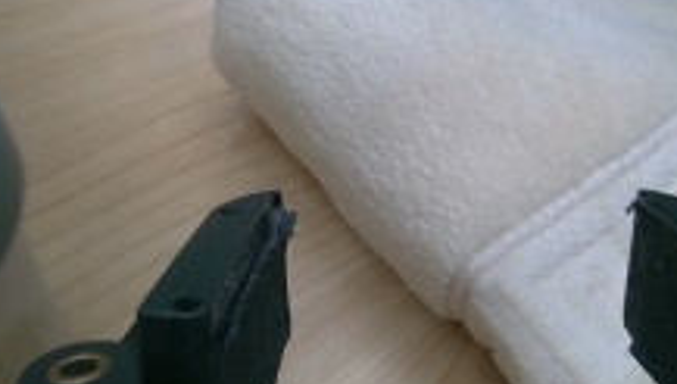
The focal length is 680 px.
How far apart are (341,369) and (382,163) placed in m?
0.057

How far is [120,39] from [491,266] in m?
0.168

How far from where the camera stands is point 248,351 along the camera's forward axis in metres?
0.083

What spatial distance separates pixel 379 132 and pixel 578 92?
2.15 inches

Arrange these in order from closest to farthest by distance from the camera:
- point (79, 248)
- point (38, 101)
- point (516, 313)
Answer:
point (516, 313), point (79, 248), point (38, 101)

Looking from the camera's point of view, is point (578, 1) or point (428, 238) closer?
point (428, 238)

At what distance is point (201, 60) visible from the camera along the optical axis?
251 mm

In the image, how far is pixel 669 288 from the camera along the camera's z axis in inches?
3.40

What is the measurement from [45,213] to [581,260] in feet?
0.506

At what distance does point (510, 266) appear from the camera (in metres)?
0.157

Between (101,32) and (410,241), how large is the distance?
0.155 m

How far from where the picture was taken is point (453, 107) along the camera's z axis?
0.169m

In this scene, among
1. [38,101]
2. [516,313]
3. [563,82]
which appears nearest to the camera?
[516,313]

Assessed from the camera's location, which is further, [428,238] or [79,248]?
[79,248]

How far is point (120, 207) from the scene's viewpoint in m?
0.211

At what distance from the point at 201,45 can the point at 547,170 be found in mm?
145

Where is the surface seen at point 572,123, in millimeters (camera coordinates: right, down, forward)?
(60, -18, 171)

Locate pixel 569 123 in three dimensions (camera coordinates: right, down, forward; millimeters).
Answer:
(60, -18, 171)

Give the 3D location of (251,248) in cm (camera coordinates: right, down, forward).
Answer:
(-1.1, 0.7, 8.8)

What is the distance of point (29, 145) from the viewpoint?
22.3 centimetres

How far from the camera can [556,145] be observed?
0.168m

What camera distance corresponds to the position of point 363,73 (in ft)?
0.585

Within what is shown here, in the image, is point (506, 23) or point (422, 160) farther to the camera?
point (506, 23)
